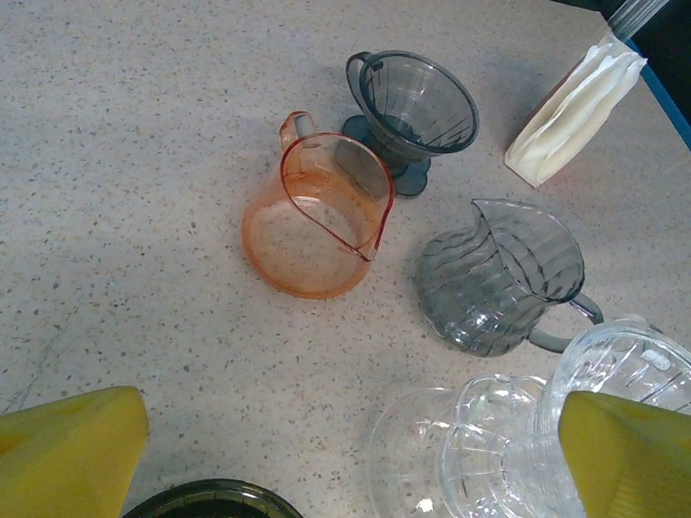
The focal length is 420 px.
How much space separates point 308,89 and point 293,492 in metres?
0.348

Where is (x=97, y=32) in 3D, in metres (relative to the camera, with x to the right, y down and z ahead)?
(-0.214, -0.195, 0.358)

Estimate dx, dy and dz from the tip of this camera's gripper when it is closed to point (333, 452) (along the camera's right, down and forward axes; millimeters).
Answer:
(-9, 93, 181)

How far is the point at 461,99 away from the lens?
358 millimetres

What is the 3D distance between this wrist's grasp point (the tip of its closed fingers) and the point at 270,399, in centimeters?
19.9

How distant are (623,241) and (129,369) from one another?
0.507 metres

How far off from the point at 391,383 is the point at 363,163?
6.31 inches

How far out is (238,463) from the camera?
0.254 metres

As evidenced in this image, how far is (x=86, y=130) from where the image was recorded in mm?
316

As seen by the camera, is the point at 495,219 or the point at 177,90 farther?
the point at 177,90

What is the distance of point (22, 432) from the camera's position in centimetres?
7.0

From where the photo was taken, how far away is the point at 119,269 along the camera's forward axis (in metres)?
0.280

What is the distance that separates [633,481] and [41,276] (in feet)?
1.014

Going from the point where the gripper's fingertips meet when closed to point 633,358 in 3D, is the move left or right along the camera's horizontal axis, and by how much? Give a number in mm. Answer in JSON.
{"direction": "right", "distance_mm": 112}

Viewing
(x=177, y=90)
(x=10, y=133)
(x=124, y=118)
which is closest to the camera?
(x=10, y=133)

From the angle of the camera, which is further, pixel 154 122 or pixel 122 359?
pixel 154 122

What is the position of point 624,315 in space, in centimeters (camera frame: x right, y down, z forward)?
(28.3, 5.8, 42.1)

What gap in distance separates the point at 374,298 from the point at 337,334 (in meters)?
0.044

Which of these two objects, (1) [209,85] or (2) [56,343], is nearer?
(2) [56,343]

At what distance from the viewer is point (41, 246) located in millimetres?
270

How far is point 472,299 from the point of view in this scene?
0.295 meters

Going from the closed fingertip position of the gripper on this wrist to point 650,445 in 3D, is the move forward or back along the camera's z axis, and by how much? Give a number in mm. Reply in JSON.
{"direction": "back", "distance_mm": 27}

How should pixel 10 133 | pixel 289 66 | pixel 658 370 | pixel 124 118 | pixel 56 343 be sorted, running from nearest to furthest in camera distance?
1. pixel 658 370
2. pixel 56 343
3. pixel 10 133
4. pixel 124 118
5. pixel 289 66

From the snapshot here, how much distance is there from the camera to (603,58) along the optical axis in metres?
0.412

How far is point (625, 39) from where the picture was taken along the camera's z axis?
29.13 inches

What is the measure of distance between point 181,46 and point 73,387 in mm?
304

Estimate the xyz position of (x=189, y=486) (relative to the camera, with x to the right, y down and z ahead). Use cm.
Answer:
(-6.5, 9.4, 17.3)
